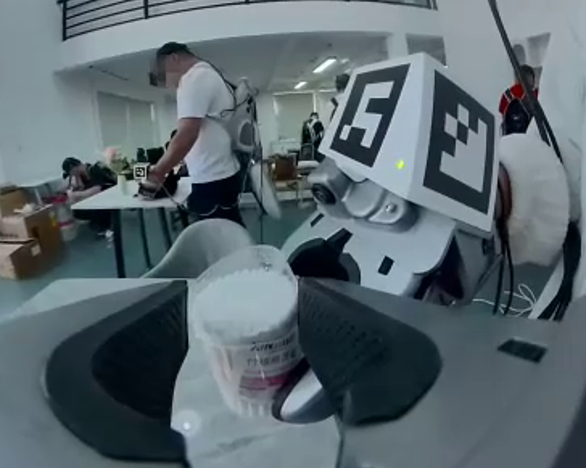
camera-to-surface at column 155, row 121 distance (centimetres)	579
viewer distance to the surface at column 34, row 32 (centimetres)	134
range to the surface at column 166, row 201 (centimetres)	113
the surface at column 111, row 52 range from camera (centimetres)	207
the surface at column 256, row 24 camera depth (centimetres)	233
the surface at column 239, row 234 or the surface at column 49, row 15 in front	surface at column 239, row 234
